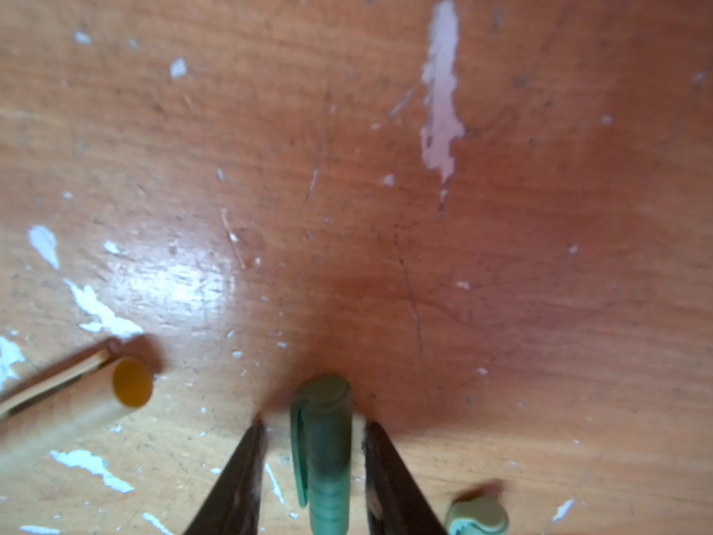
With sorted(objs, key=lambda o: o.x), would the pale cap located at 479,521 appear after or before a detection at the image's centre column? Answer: After
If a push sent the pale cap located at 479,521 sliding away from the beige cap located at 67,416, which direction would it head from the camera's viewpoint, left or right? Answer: Right
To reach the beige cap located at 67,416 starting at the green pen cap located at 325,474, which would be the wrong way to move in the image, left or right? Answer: Right
